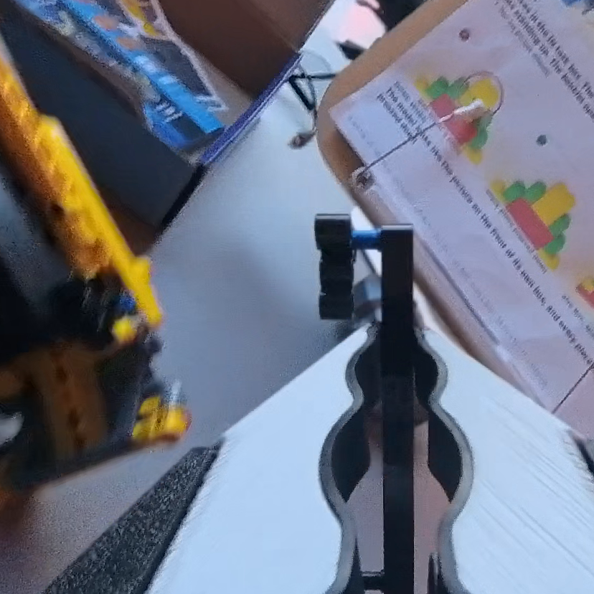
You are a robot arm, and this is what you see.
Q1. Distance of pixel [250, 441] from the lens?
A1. Approx. 9.7 cm

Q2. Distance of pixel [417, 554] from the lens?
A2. Approx. 30.9 cm

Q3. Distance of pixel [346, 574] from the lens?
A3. Approx. 6.8 cm

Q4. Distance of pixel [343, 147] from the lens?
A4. Approx. 41.7 cm

